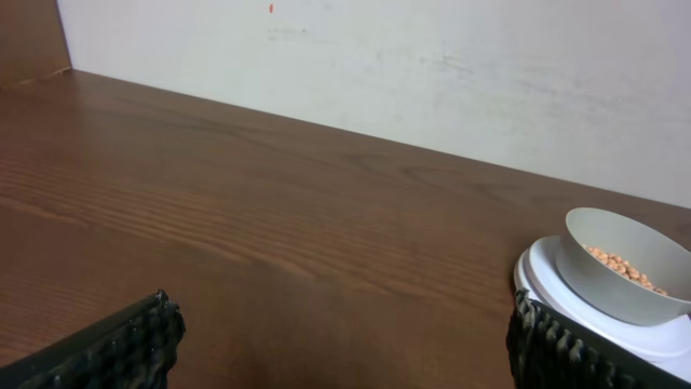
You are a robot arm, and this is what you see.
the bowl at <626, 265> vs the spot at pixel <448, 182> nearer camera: The bowl at <626, 265>.
